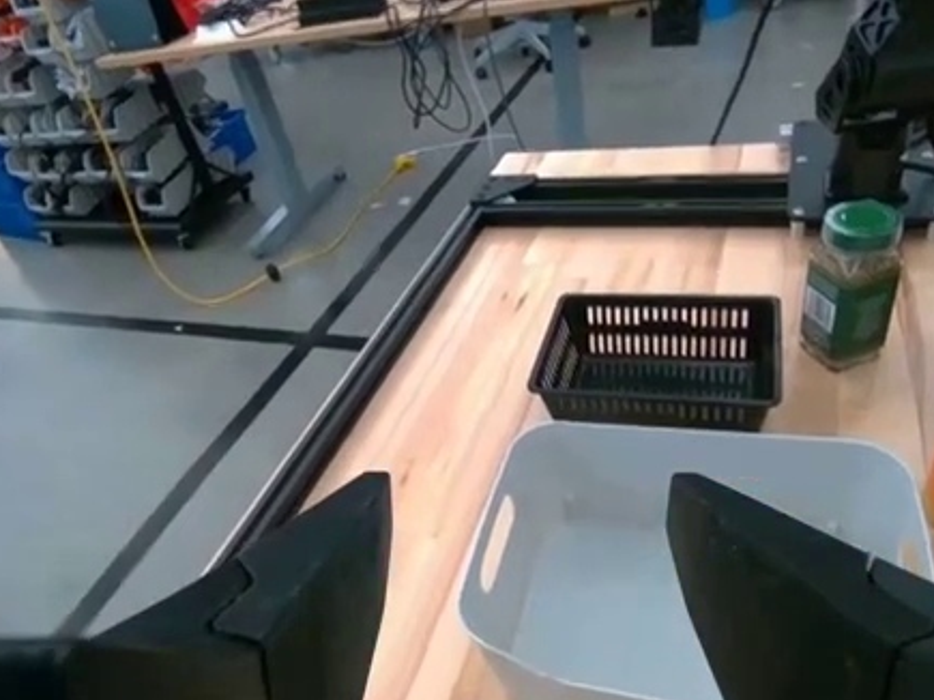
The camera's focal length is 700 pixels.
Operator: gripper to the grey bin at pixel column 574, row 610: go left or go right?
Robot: Right.
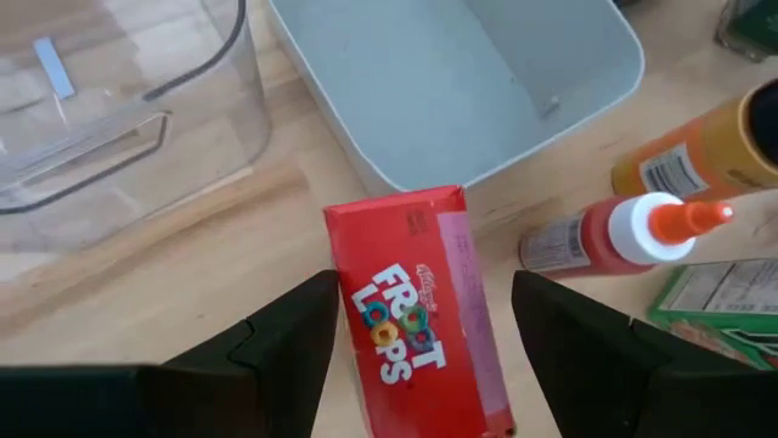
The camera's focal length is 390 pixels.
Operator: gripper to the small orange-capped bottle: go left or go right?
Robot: Right.
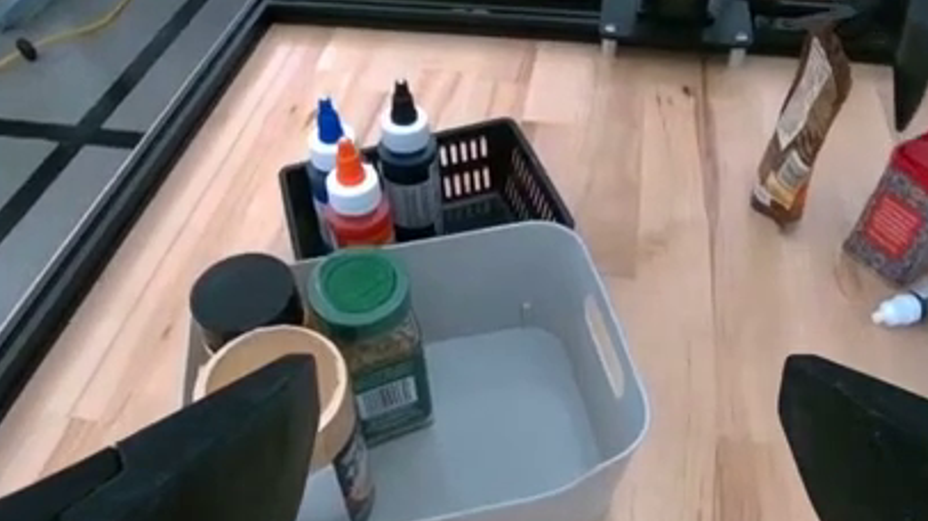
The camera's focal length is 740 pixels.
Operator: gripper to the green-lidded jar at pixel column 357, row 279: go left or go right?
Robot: Left.
